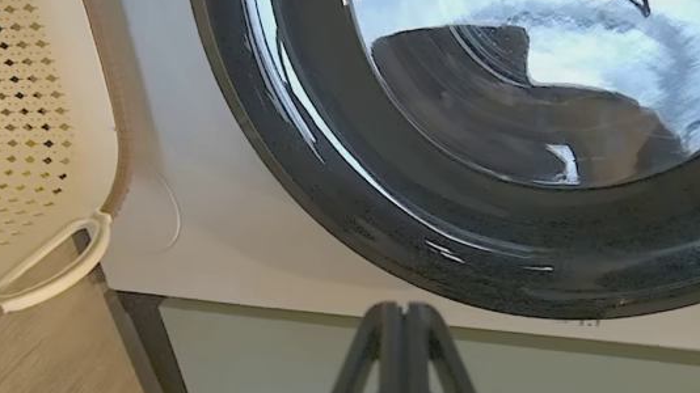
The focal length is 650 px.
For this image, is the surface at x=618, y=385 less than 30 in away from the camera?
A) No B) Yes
B)
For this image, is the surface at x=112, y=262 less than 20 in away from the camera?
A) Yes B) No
B)
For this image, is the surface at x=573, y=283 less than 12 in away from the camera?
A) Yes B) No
B)
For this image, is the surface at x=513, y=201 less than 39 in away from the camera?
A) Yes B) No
A)
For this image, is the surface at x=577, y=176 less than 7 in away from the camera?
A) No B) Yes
A)
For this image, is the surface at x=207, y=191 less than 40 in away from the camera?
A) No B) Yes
B)
